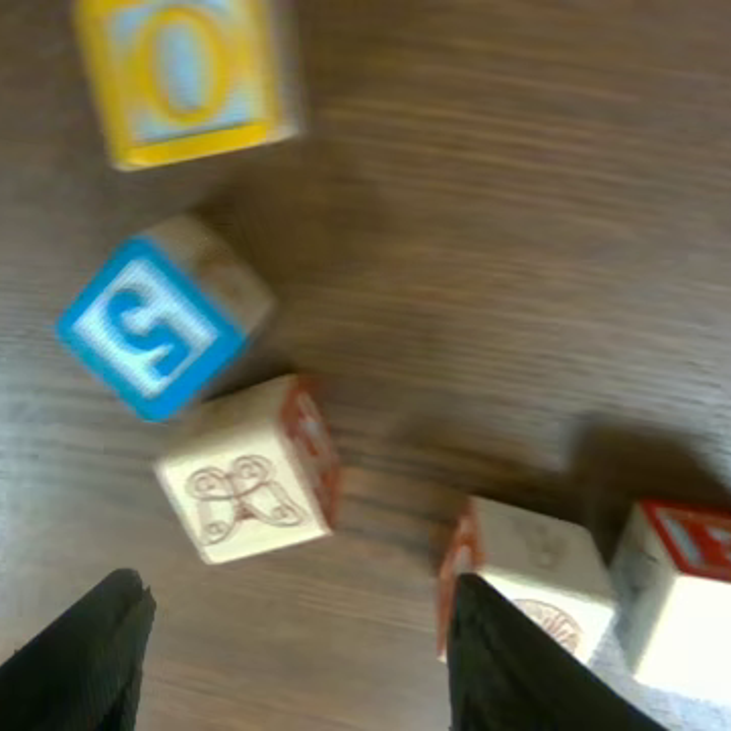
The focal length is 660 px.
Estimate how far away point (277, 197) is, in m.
0.152
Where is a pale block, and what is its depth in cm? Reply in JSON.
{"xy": [246, 468], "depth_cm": 14.3}
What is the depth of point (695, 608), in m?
0.136
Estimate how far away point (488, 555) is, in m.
0.148
